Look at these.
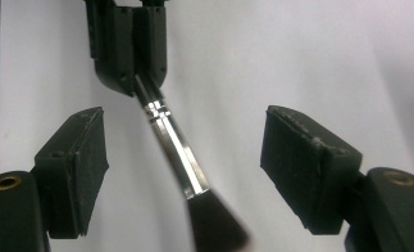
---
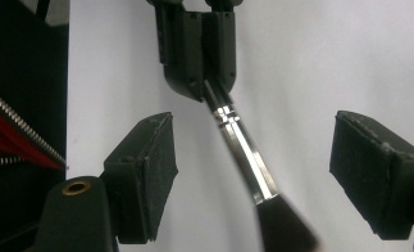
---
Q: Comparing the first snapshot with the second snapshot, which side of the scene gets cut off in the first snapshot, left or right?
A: left
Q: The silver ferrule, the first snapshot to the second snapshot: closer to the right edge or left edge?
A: right edge
